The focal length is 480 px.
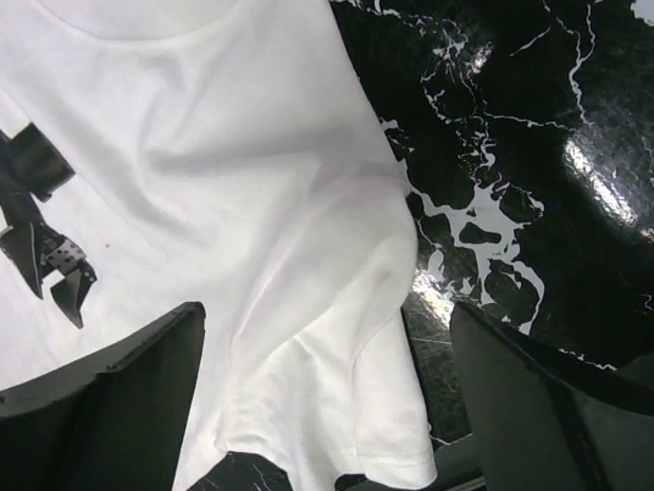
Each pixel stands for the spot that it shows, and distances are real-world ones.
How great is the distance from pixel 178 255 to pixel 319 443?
141mm

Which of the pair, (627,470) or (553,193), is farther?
(553,193)

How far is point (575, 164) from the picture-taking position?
18.7 centimetres

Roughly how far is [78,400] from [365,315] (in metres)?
0.174

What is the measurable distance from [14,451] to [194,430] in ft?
0.928

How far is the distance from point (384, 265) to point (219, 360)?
0.130 m

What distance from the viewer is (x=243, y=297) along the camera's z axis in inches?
10.47

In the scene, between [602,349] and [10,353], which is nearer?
[602,349]

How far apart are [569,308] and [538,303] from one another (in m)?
0.013

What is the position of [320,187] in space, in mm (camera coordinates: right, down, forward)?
(-3, -27, 226)

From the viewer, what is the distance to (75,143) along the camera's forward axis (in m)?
0.263

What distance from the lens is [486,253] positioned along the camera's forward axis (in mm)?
213

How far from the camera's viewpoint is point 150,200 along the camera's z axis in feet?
0.857

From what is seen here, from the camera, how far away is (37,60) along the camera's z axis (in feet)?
0.823

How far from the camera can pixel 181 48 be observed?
222 millimetres

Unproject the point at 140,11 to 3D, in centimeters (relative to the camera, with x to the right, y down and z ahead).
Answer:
(-8.6, -10.8, 22.2)

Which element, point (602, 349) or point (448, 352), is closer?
point (602, 349)

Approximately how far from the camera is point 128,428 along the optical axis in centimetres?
9.5

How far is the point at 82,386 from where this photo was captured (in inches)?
3.30

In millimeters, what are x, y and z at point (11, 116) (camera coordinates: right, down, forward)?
(-179, -73, 271)

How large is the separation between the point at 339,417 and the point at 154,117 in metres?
0.192

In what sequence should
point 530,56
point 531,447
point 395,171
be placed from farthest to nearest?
point 395,171, point 530,56, point 531,447

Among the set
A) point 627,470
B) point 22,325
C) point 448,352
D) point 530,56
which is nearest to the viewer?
point 627,470
